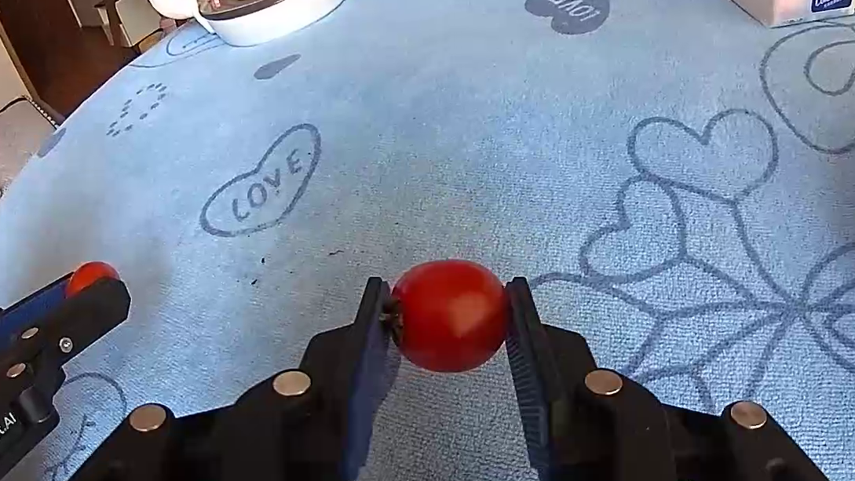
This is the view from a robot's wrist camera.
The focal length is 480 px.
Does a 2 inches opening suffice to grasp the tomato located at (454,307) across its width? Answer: yep
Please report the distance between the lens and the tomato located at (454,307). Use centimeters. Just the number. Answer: 10.7
